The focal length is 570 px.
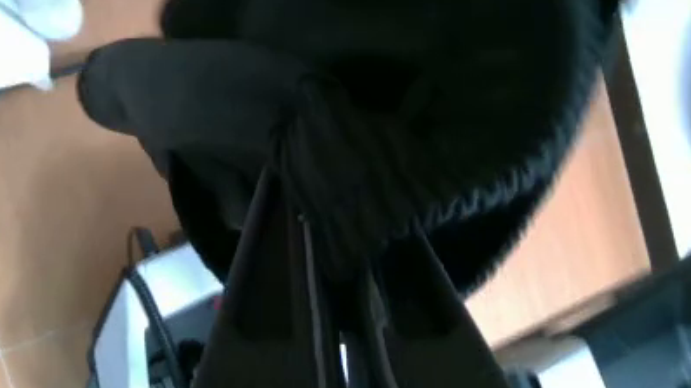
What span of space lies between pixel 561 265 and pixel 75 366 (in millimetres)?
1192

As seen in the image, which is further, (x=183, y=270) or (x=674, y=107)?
(x=674, y=107)

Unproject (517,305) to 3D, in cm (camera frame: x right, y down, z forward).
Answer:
(43.2, 27.9, 148.7)

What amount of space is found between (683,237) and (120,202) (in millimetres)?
1381

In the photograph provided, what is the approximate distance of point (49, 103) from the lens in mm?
1086

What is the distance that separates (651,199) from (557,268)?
0.312 m

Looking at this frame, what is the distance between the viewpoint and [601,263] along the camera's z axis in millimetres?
1582

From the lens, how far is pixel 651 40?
1.445 meters

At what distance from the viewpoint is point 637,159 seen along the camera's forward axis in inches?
61.81

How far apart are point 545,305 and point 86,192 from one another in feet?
3.791

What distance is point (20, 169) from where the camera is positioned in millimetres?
1061

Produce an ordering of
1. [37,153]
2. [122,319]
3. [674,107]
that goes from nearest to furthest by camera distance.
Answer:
[122,319]
[37,153]
[674,107]

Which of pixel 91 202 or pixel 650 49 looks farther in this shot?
pixel 650 49

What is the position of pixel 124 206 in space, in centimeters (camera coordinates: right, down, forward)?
(-45.5, 2.4, 113.3)

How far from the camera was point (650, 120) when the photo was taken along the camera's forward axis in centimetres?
151.1

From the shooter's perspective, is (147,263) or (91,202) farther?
(91,202)

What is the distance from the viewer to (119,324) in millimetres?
887

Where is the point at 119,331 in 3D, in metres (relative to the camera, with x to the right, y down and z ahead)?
(-0.365, 0.222, 0.887)

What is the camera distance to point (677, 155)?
147.9 cm

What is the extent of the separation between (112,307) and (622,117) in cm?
135.2

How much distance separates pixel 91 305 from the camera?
43.43 inches

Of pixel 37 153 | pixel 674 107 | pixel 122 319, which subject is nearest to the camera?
pixel 122 319

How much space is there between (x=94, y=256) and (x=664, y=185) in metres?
1.386
